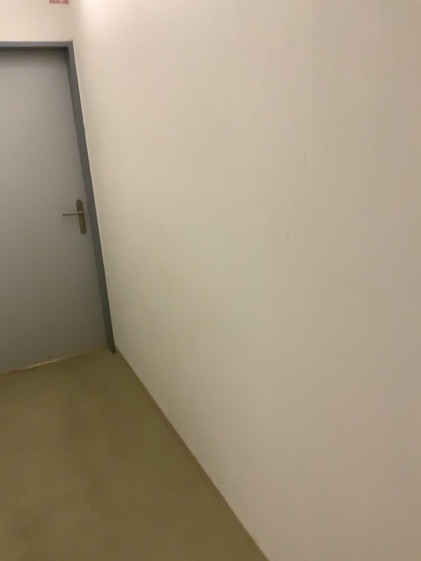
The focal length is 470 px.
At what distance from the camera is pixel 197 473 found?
2.07 meters

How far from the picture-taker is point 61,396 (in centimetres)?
281

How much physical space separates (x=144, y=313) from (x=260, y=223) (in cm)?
132

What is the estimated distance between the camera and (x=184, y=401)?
2.09 meters

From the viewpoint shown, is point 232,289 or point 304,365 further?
point 232,289

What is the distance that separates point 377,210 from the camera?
0.86 meters

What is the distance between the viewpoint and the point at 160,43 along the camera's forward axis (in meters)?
1.64

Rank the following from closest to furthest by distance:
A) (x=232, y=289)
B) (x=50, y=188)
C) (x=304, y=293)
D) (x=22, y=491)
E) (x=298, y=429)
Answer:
1. (x=304, y=293)
2. (x=298, y=429)
3. (x=232, y=289)
4. (x=22, y=491)
5. (x=50, y=188)

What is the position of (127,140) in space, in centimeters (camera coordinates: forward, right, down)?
(217, -38, -62)

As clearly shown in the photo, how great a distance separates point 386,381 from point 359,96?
0.54 meters

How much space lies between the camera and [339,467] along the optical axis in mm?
1106

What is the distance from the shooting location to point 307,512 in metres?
1.28

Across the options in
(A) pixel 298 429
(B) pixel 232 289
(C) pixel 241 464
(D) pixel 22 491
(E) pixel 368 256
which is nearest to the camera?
(E) pixel 368 256

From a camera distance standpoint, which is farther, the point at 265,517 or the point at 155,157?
the point at 155,157

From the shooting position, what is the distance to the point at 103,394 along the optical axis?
2799 millimetres

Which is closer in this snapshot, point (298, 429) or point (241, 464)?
point (298, 429)

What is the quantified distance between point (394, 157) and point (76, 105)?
8.38 feet

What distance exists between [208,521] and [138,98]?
5.64 ft

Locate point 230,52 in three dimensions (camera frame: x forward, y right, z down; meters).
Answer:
(1.23, 0.05, -0.58)

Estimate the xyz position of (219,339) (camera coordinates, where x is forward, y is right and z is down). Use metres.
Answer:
(1.62, 0.03, 0.23)

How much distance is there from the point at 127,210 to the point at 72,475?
4.23ft

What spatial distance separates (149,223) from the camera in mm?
2098

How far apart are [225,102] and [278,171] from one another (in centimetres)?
31
